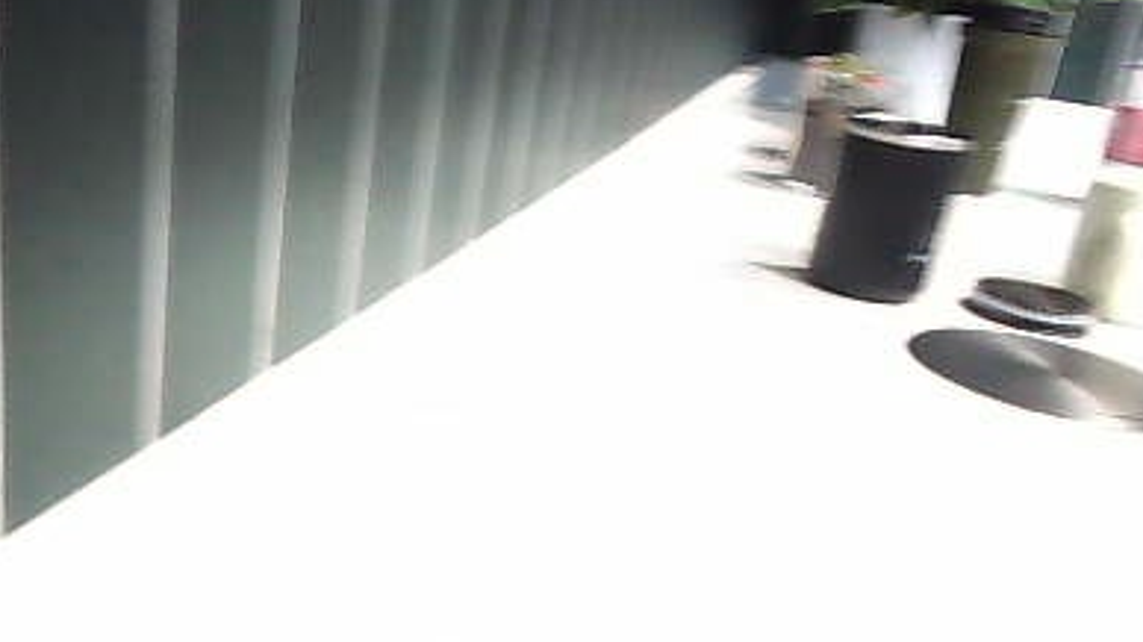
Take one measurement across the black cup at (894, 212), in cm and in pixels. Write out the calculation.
Physical span ≈ 7.3 cm
Endpoints: (828, 195), (942, 225)
Span in the image = √((942 - 828)² + (225 - 195)²) = 118 px
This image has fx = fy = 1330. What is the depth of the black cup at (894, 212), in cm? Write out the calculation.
Depth = focal length · physical span / span in the image = 1330 · 7.3 / 118 = 82.3 cm
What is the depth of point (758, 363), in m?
0.751
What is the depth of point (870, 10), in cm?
151.1
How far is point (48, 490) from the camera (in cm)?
36.1
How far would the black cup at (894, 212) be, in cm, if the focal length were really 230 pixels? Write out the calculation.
Depth = focal length · physical span / span in the image = 230 · 7.3 / 118 = 14.2 cm
